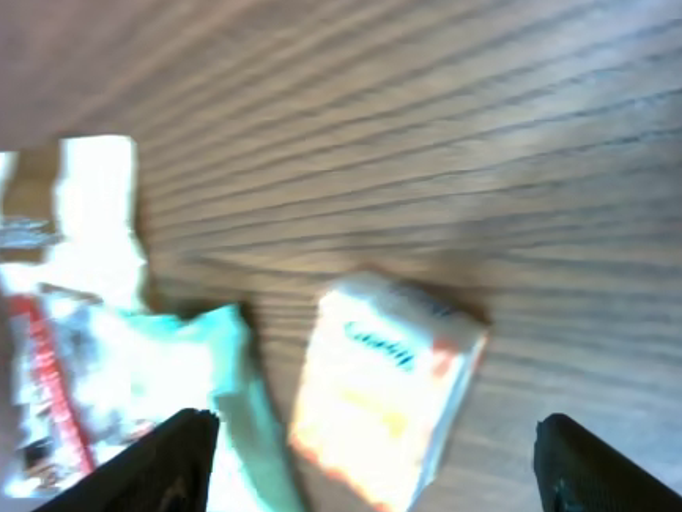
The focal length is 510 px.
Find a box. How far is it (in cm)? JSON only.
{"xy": [386, 394], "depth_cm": 16.0}
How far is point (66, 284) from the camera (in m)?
0.253
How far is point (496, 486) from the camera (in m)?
0.184
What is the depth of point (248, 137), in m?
0.199
